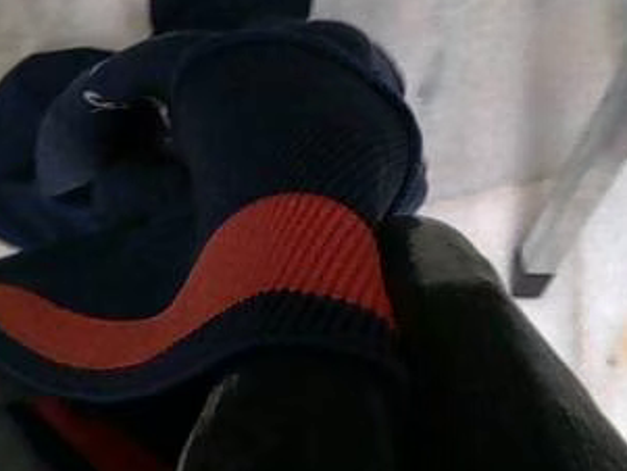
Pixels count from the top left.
Tell me the distance from the viewpoint to the point at (528,96).
62.6 cm

How far back from the lens is the point at (542,40)?
62.3 cm

Estimate the true distance between the point at (542,40) and the point at (528,96).
4.1 cm

How far from the camera would you say the point at (553,126) is?
62.8 cm

Estimate the camera's range to the point at (563,301).
64.1 cm

Distance of the point at (517,103) from the lens?
62.5 cm

Tell me how far into the scene the point at (467,13) sits, measured from the camera.
61.9 cm

